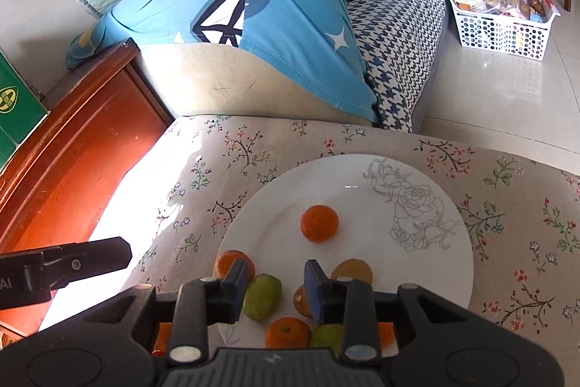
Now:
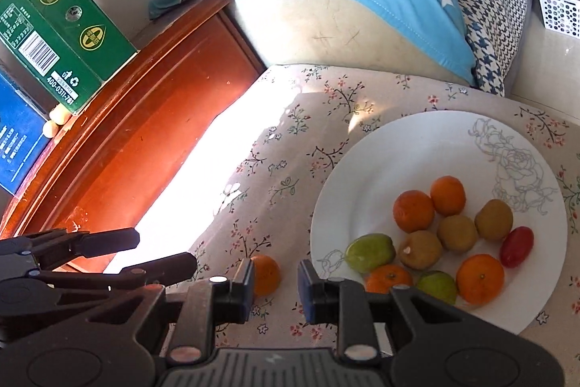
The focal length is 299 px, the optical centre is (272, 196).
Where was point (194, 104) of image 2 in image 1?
[104, 162]
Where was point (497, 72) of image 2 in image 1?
[402, 103]
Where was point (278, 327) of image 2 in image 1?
hidden
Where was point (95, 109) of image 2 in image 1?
[11, 172]
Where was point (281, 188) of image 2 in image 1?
[186, 246]
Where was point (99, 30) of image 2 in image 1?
[12, 92]
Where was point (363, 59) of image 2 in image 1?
[262, 108]
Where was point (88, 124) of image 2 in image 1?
[7, 187]
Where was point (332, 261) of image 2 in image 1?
hidden
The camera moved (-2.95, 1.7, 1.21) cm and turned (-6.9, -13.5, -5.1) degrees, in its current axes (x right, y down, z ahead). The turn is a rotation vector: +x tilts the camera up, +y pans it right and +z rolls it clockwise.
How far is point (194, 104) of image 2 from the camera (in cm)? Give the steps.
Match in image 1: (104, 162)
Lens distortion: too large to triangulate
Depth by eye ≈ 41.7 cm
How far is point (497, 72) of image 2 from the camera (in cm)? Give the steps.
Match in image 1: (402, 103)
Lens distortion: too large to triangulate
Depth by eye ≈ 27.9 cm
